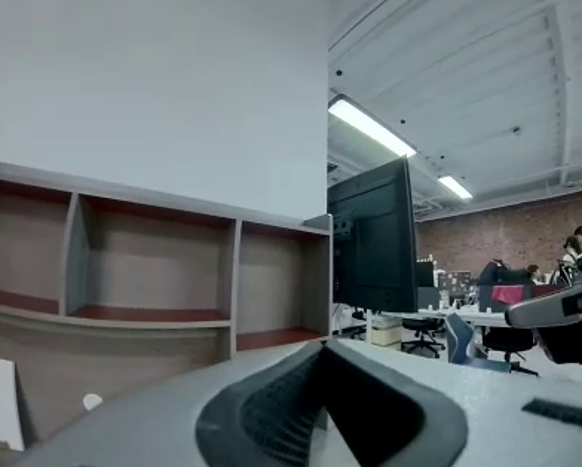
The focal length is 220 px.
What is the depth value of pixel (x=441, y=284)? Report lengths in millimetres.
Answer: 2141
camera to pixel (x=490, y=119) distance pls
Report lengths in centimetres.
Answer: 193.5
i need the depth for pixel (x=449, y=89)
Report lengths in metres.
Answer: 1.719
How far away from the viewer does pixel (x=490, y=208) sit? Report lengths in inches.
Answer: 150.9
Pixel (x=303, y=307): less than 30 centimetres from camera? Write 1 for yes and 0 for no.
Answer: 0
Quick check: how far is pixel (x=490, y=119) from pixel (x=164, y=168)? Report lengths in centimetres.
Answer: 330.5
